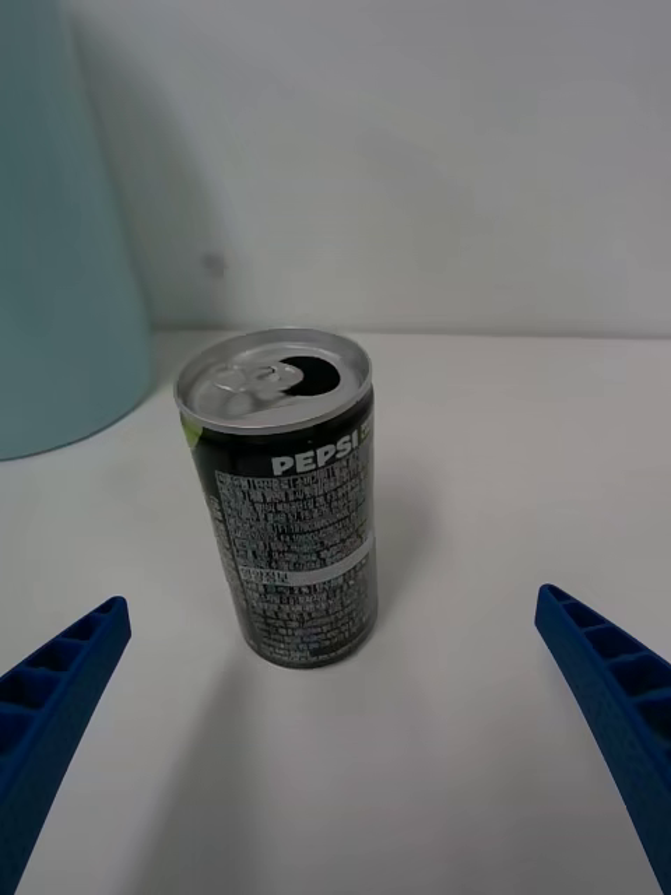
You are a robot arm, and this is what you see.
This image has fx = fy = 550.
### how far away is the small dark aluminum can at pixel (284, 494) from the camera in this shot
~13.9 cm.

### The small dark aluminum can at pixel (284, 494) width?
~4.7 cm.

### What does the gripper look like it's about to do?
It looks set to grasp the item standing between its open fingers.

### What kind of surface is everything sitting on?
plain white flat surface

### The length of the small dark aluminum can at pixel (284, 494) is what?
~11.3 cm.

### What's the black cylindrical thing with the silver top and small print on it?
an opened Pepsi can

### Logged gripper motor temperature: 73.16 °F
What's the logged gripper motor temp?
73.16 °F

